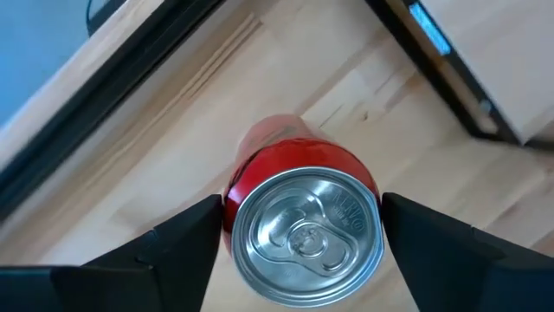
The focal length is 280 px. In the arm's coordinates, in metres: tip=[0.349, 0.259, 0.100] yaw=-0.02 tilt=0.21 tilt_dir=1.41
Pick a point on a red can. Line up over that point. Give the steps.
Red can: at (302, 226)
Going straight down, the gripper lands at: (304, 207)
Error right in the image ≈ -0.002 m
Error up in the image ≈ -0.003 m
Image right, in the arm's axes = (cos(yaw), sin(yaw)) = (cos(-0.02), sin(-0.02)) = (1.000, -0.020)
Image up, in the arm's axes = (-sin(yaw), cos(yaw)) = (0.020, 1.000)
Move = error right × image right + error up × image up = -0.002 × (1.000, -0.020) + (-0.003) × (0.020, 1.000) = (-0.002, -0.003) m
Target = tip + move = (0.349, 0.259) + (-0.002, -0.003) = (0.347, 0.256) m
Length of the move = √((-0.002)² + (-0.003)²) = 0.004 m
Lined up already (within 0.02 m)? 0.004 < 0.02, so yes
